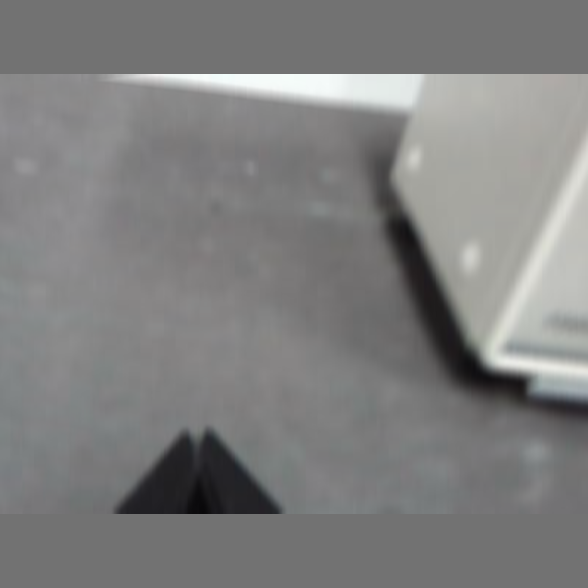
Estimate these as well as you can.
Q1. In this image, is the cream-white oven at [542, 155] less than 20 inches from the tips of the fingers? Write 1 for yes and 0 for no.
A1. 1

